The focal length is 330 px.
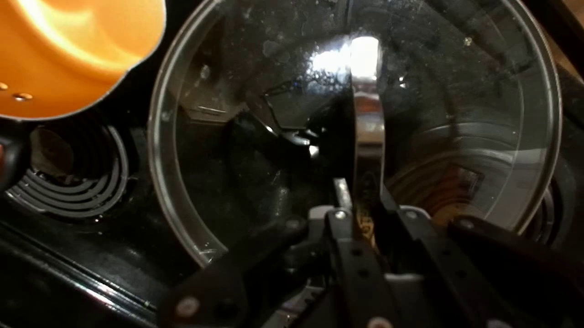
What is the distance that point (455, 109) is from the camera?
20.6cm

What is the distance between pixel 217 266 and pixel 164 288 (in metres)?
0.434

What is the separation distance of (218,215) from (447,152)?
150 millimetres

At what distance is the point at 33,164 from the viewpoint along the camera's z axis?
0.400 meters

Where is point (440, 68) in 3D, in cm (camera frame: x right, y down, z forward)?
(8.6, -5.8, 19.9)

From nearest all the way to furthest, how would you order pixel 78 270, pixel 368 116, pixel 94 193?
1. pixel 368 116
2. pixel 94 193
3. pixel 78 270

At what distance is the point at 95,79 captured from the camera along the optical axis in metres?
0.329

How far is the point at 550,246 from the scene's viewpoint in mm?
366

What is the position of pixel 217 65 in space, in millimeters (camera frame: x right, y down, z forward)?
(-44, -57, 191)

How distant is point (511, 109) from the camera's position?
0.200 metres

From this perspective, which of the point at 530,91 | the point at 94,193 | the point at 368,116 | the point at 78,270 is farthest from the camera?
the point at 78,270

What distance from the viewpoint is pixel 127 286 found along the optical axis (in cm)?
48.0

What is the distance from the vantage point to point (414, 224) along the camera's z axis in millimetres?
121

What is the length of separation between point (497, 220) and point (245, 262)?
172 millimetres

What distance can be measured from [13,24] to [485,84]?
15.77 inches

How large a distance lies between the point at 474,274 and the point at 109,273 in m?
0.511

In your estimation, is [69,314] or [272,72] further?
[69,314]

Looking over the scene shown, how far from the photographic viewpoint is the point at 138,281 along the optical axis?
1.553 ft

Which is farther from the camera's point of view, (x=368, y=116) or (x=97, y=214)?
(x=97, y=214)

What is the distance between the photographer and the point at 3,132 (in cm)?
22.9

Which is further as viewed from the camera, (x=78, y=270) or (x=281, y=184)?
(x=78, y=270)

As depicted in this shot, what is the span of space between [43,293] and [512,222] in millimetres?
611

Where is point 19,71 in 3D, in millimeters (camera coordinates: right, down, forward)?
(-237, -80, 288)
